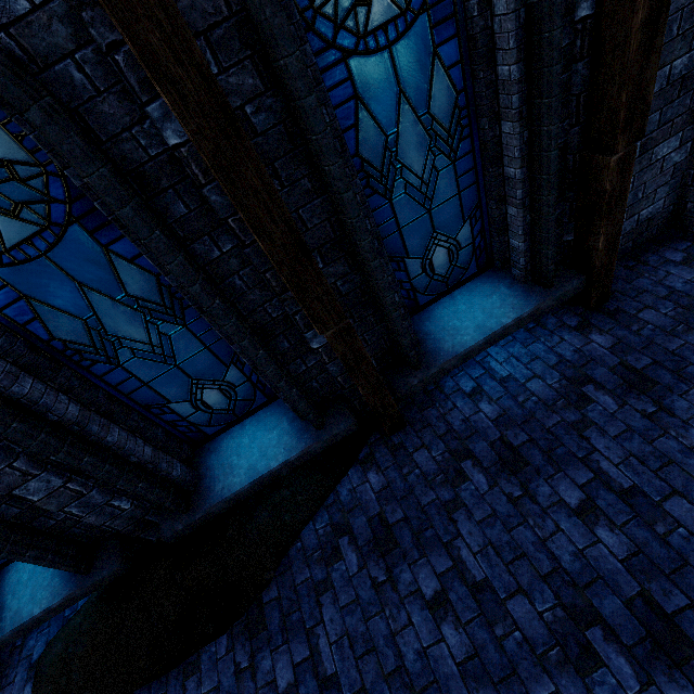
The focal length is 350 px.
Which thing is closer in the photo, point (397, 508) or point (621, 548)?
point (621, 548)

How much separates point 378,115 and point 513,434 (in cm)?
327

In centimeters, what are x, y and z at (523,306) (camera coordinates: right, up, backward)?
(196, 45, -386)

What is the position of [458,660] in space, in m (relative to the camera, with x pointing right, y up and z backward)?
(0.86, -2.44, -2.69)

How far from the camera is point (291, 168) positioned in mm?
2461

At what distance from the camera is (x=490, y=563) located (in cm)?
301

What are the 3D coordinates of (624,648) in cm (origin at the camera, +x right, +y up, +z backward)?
(193, -210, -241)

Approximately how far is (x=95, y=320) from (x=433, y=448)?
3.50 metres

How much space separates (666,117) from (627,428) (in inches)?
122

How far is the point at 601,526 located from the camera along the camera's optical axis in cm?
288

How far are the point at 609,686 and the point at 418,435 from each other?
231cm

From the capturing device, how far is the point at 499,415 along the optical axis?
3.81m

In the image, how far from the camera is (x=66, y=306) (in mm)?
2809

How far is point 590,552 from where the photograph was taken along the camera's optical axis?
2803 millimetres

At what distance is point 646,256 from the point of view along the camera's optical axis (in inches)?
173

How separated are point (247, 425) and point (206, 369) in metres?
0.95

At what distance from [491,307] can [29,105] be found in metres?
4.00

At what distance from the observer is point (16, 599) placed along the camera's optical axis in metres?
3.91

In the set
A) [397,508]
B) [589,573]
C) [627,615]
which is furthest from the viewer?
[397,508]

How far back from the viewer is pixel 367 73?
2.64 meters

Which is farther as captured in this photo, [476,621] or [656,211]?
[656,211]

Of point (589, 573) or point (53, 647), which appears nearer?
point (589, 573)

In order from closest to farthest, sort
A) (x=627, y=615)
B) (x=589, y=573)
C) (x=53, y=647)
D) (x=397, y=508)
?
(x=627, y=615), (x=589, y=573), (x=397, y=508), (x=53, y=647)
